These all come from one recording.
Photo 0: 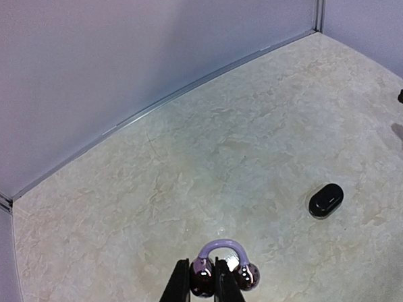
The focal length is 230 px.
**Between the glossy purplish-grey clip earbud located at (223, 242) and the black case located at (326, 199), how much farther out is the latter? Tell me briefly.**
Around 9in, I think.

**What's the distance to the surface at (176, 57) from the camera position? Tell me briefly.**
Depth: 21in.

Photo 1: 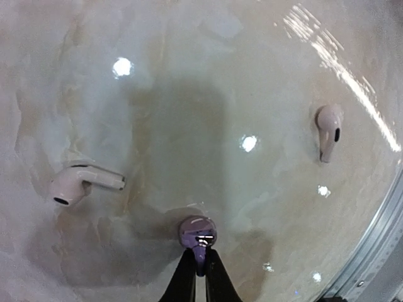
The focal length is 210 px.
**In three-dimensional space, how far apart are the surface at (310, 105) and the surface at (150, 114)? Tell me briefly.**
Around 3in.

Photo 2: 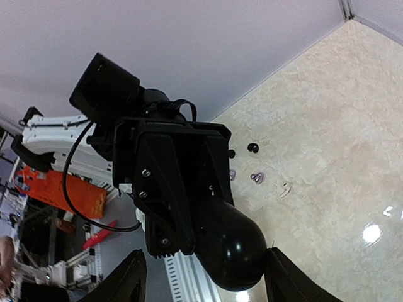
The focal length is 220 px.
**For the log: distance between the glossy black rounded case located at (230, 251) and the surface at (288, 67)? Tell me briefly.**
About 23in, straight-line.

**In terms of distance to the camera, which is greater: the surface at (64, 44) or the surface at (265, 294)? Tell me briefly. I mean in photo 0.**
The farther one is the surface at (64, 44).

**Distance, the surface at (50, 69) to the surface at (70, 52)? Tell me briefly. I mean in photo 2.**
I'd say 3in.

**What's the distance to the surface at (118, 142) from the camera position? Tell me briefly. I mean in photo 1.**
Approximately 3in.

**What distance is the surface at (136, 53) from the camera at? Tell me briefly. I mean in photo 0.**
18in.

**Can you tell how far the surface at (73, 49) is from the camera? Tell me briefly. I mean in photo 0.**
About 15in.

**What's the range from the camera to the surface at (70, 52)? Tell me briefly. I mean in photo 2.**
About 17in from the camera.

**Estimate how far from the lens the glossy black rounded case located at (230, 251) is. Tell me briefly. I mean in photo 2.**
Roughly 3in.

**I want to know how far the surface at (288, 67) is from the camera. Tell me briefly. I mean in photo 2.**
I'd estimate 21in.

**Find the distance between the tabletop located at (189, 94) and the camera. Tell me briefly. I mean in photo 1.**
I'd estimate 3in.

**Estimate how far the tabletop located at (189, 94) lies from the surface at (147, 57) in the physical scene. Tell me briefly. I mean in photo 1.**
Approximately 1in.

